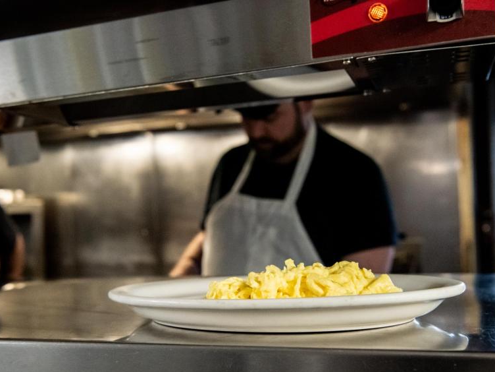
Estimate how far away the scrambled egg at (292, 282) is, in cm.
69.3
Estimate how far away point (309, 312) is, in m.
0.646
